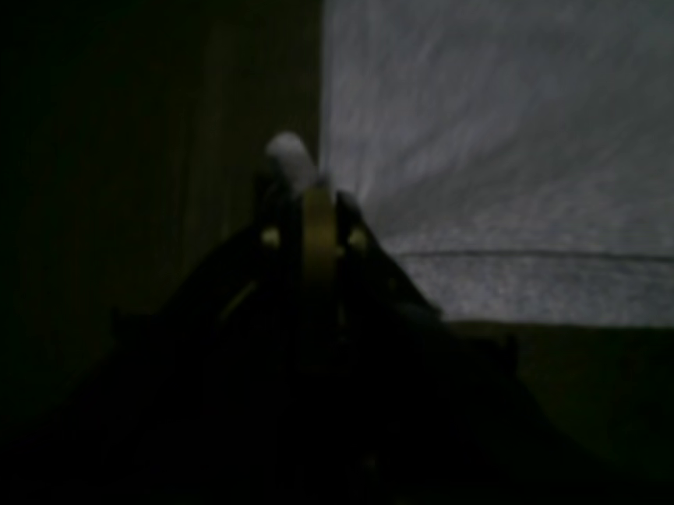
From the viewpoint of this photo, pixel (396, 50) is 194 mm away.
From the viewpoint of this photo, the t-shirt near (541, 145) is 177 mm away.
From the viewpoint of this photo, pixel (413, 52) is 192 mm away.
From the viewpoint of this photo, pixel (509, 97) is 182 mm away.
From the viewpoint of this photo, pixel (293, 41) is 205 mm away.
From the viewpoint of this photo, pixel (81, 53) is 232 mm away.
